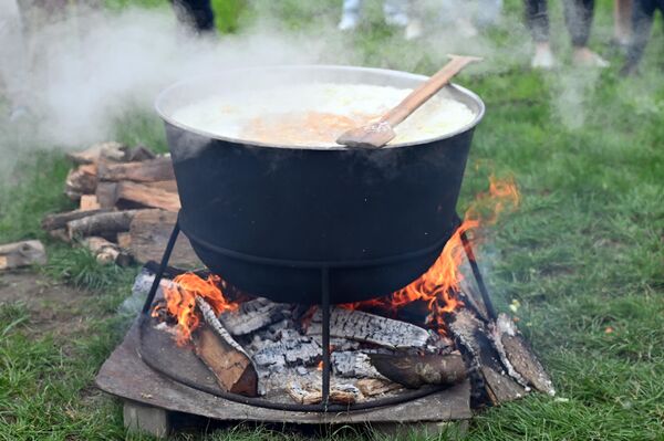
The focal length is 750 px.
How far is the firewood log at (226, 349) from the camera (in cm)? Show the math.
Edge pixels: (197, 308), (258, 388)
Actual size ≈ 37.0 cm
Size in the image = √((258 - 197)² + (388 - 308)²) = 101 px
Depth = focal length × actual size / size in the image = 750 × 37.0 / 101 = 274.8 cm
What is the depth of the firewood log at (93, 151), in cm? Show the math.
Edge pixels: (67, 155), (125, 150)
Actual size ≈ 36.4 cm
Size in the image = √((125 - 67)² + (155 - 150)²) = 58 px
Depth = focal length × actual size / size in the image = 750 × 36.4 / 58 = 470.7 cm
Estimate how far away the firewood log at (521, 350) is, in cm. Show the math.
Edge pixels: (499, 313), (551, 395)
Actual size ≈ 39.1 cm
Size in the image = √((551 - 499)² + (395 - 313)²) = 97 px
Depth = focal length × actual size / size in the image = 750 × 39.1 / 97 = 302.3 cm
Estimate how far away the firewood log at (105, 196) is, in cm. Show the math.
Edge pixels: (107, 181), (107, 208)
Actual size ≈ 15.6 cm
Size in the image = 208 - 181 = 27 px
Depth = focal length × actual size / size in the image = 750 × 15.6 / 27 = 433.3 cm
